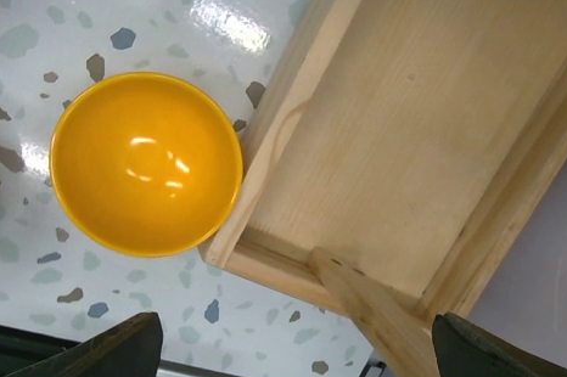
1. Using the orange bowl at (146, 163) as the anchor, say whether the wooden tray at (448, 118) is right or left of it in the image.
right
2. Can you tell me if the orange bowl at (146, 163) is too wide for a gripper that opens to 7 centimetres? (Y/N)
Y.
